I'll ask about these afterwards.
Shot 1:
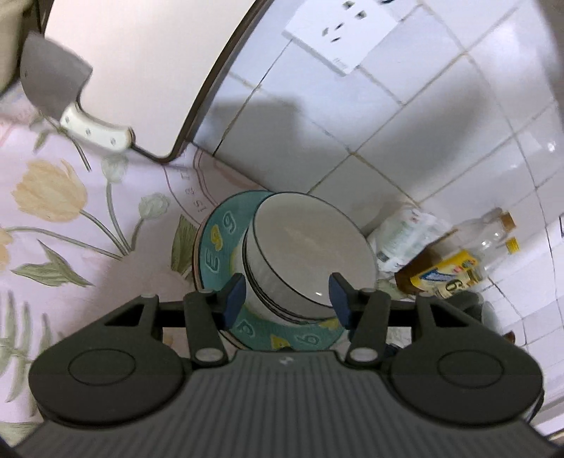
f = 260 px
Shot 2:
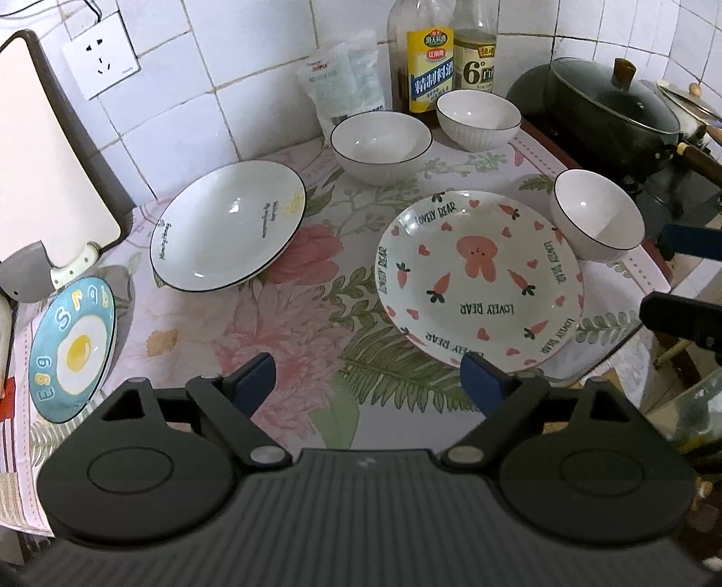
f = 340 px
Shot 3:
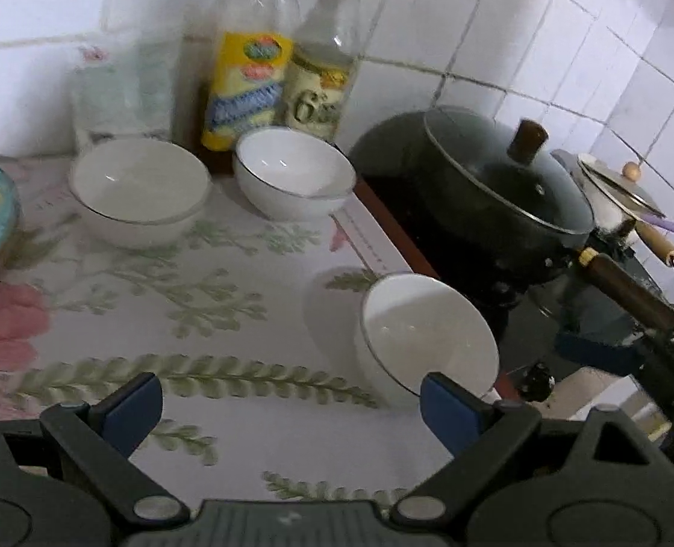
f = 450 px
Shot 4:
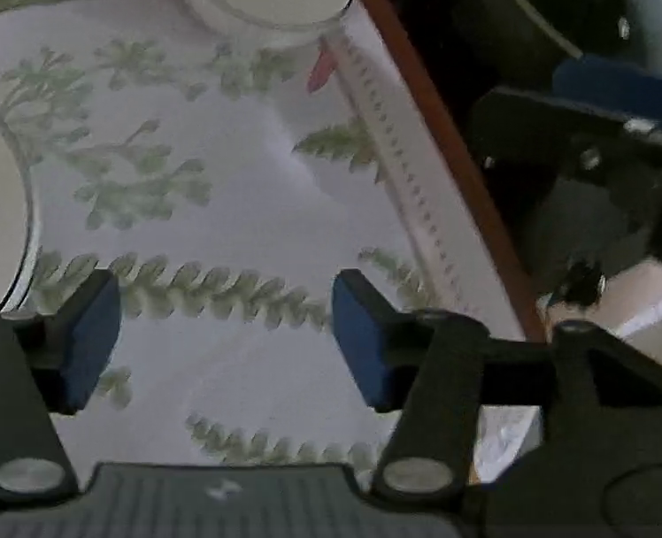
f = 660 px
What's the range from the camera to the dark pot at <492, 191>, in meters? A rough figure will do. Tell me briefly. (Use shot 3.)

Approximately 0.43 metres.

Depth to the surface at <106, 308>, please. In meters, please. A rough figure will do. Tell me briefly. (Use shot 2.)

0.34 metres from the camera.

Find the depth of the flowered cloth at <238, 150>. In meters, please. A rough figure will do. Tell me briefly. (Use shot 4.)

Maybe 0.41 metres.

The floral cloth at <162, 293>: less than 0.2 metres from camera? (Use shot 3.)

no

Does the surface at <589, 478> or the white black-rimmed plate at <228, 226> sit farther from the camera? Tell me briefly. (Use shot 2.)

The white black-rimmed plate at <228, 226>.

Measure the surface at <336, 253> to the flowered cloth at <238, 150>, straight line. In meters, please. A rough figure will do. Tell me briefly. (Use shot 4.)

Best guess: 0.09 metres.

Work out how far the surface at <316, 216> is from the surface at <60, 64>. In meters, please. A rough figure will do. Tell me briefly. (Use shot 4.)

Straight line: 0.19 metres.

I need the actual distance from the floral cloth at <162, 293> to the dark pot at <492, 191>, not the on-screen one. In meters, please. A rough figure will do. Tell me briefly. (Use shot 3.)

Close to 0.32 metres.

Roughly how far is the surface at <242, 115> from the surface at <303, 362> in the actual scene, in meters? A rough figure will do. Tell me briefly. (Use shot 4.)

They're about 0.16 metres apart.

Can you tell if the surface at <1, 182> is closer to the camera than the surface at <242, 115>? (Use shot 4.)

yes

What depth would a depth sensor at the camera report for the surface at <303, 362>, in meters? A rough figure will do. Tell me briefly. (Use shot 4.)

Somewhere near 0.38 metres.

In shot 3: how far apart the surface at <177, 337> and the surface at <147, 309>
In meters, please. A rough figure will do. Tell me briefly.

It's about 0.03 metres.

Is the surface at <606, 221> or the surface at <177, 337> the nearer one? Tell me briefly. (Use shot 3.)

The surface at <177, 337> is the nearer one.

